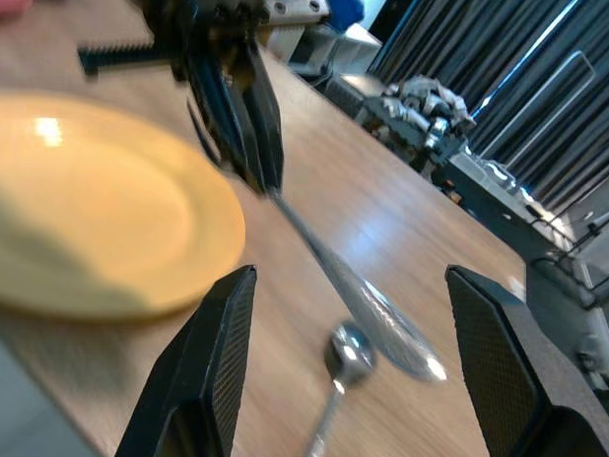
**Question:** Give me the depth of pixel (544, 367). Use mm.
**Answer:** Its depth is about 69 millimeters.

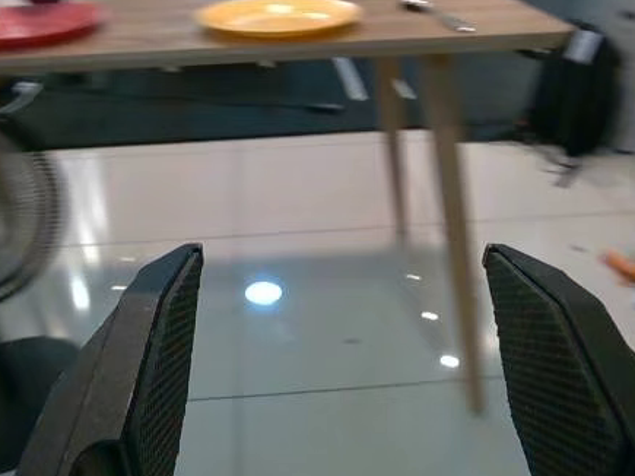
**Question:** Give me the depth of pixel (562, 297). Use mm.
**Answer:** Its depth is about 89 millimeters.

